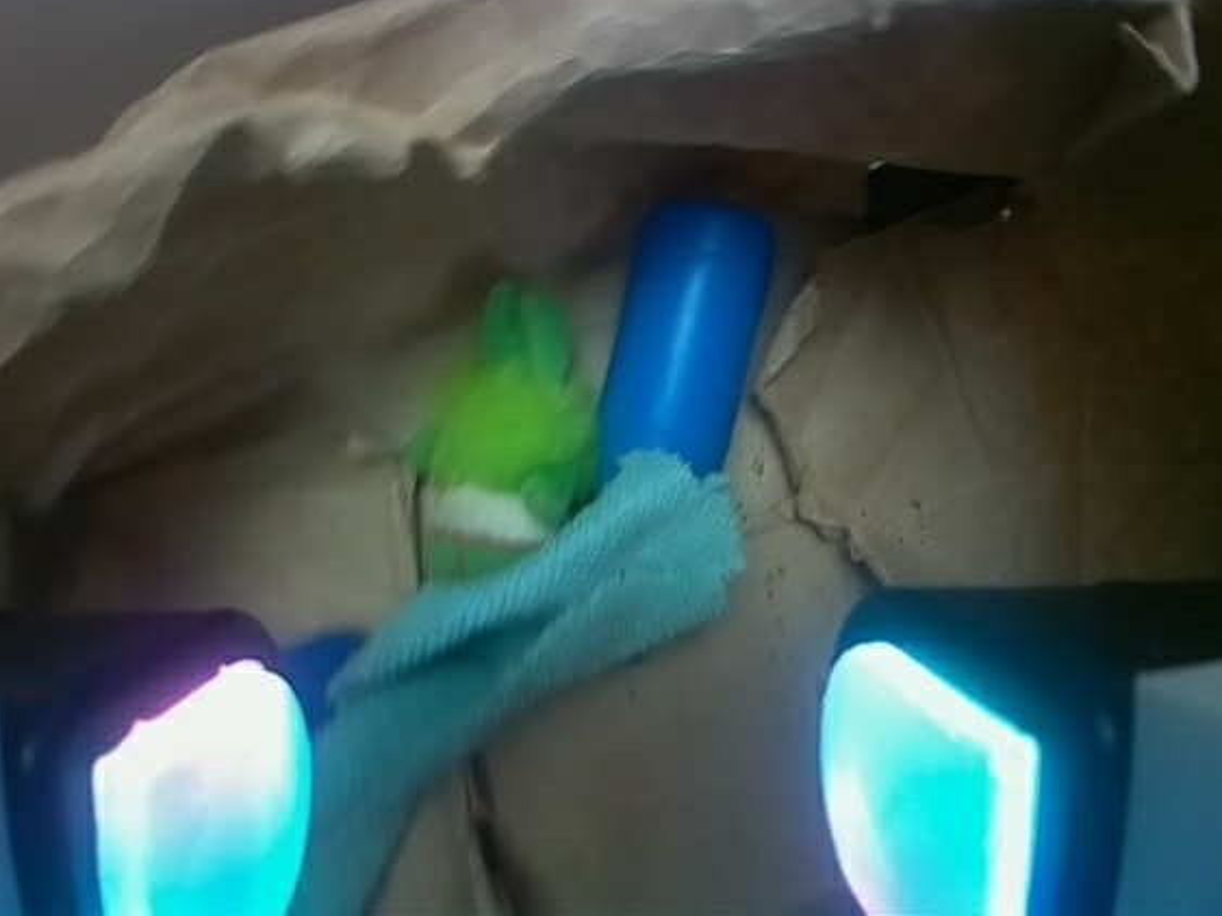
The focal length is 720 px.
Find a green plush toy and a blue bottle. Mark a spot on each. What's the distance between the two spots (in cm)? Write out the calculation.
Green plush toy: pixel (502, 454), depth ≈ 16.9 cm
Blue bottle: pixel (706, 255), depth ≈ 17.0 cm
Offset across the image ≈ 6.8 cm
Depth offset = 17.0 - 16.9 = 0.1 cm
Total distance = √(offset across the image² + depth offset²) = √(6.8² + 0.1²) = 6.8 cm
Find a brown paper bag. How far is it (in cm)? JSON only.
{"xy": [166, 352], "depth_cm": 15.3}
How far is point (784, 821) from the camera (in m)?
0.178
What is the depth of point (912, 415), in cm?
19.5
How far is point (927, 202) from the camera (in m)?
0.190
